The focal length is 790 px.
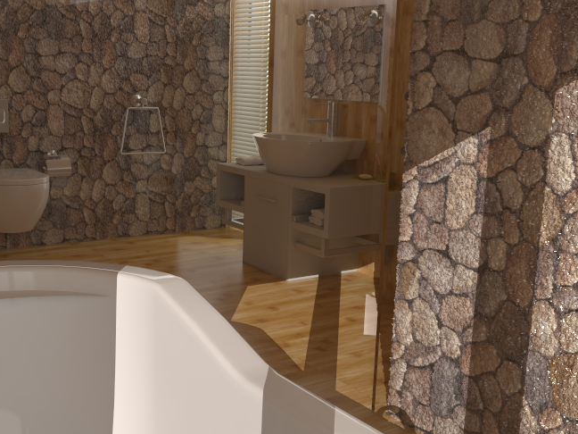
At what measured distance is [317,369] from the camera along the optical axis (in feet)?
10.2

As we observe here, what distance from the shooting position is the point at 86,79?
5.02m

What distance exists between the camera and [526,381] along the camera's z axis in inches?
86.3

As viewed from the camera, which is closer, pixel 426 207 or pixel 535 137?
pixel 535 137

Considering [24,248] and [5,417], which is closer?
[5,417]

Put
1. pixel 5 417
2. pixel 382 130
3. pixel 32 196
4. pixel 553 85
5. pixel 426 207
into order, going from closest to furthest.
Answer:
pixel 5 417 → pixel 553 85 → pixel 426 207 → pixel 382 130 → pixel 32 196

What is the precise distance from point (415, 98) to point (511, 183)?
0.44 metres

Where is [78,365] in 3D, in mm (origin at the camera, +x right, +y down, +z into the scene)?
(-485, 343, 1797)

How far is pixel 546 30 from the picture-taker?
2.06 meters

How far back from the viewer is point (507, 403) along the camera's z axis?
7.39 ft

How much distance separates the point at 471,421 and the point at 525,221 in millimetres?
638

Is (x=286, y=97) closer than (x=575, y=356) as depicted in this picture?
No

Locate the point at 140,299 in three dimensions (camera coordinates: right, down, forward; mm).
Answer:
(-327, 181, 1721)

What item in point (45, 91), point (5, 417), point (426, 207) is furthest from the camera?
point (45, 91)

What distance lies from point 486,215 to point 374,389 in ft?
2.60

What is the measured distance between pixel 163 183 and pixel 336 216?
5.83ft

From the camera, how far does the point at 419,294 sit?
250cm

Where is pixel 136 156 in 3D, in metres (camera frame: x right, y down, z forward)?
(-1.03, -0.41, 5.31)

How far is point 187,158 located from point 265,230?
1244 mm

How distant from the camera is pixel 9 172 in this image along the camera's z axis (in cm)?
463

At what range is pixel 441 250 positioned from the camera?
2.41 m

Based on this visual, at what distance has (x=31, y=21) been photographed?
4.76 meters

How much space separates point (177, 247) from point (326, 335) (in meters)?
1.87
